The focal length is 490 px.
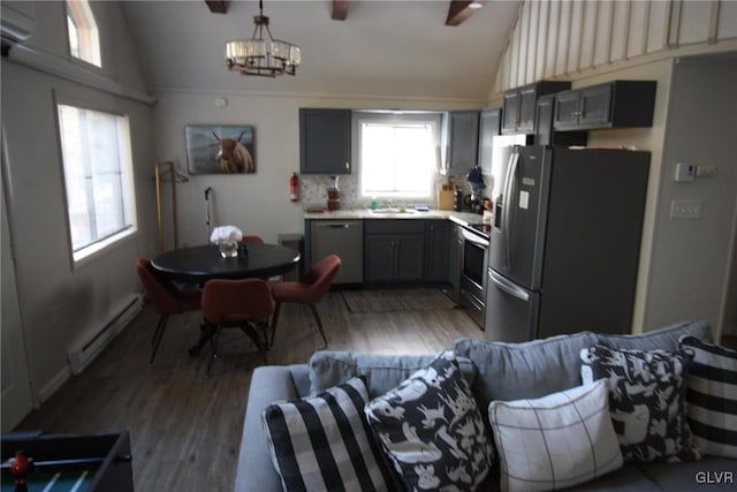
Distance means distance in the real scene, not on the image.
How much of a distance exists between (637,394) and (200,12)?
4.84 meters

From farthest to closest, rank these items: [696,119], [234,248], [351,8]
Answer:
[351,8] → [234,248] → [696,119]

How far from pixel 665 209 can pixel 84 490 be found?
143 inches

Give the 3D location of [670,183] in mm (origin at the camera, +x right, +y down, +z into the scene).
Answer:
(2075, -427, 3344)

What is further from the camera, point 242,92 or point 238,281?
point 242,92

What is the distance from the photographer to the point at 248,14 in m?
4.79

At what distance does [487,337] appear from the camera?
4.29 m

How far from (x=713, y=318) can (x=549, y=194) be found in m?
1.58

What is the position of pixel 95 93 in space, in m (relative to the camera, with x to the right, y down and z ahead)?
(-2.26, -1.25, 4.02)

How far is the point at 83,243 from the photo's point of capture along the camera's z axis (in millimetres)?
3992

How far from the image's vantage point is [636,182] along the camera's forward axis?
3.40m

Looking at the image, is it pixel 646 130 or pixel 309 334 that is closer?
pixel 646 130

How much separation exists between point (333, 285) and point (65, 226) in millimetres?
3033

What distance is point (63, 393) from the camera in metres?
3.25

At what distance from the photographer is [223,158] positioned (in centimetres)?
583

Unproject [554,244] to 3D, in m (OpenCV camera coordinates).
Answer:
(1.30, -0.01, 3.41)

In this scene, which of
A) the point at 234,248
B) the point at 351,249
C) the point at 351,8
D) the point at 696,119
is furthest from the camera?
the point at 351,249

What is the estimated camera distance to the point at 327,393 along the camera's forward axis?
1.65 meters

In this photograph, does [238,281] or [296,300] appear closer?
[238,281]

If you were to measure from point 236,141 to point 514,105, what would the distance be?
3191 millimetres

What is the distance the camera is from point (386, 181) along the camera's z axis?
645 cm

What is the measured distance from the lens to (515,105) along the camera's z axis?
466 centimetres

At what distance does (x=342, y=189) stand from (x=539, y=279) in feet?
11.0
